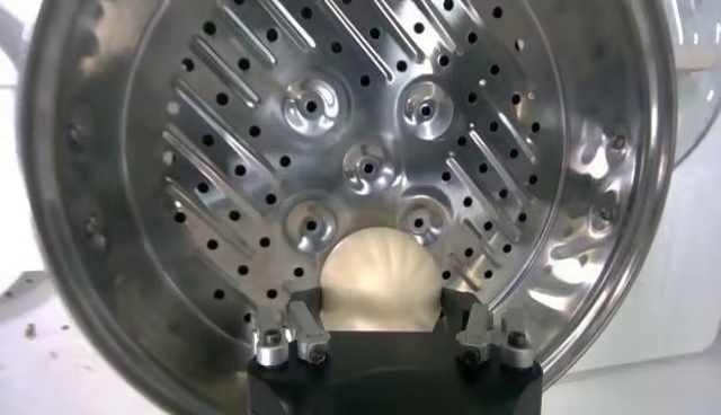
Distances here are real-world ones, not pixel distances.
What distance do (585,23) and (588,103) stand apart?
0.045m

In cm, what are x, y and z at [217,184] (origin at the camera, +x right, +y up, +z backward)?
(-9.4, 1.6, -23.5)

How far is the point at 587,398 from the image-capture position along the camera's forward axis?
46.1 cm

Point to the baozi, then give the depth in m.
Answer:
(375,280), 0.222 m

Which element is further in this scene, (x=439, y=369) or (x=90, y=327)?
(x=90, y=327)

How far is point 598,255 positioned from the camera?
21.3cm

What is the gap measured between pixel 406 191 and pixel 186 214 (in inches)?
5.63

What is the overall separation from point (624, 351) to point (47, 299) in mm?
694

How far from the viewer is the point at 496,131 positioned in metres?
0.253

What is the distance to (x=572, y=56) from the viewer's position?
0.213 m

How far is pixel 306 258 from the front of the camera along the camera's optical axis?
24.7 centimetres

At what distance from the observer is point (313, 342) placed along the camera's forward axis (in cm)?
14.6

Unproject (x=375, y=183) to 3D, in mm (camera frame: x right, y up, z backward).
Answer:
(7, 17, -248)

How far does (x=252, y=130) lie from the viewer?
235 mm

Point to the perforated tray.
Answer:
[372, 147]

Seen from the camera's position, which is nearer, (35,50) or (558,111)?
(35,50)

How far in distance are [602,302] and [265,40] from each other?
25.1cm

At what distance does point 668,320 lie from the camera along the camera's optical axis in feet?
1.683
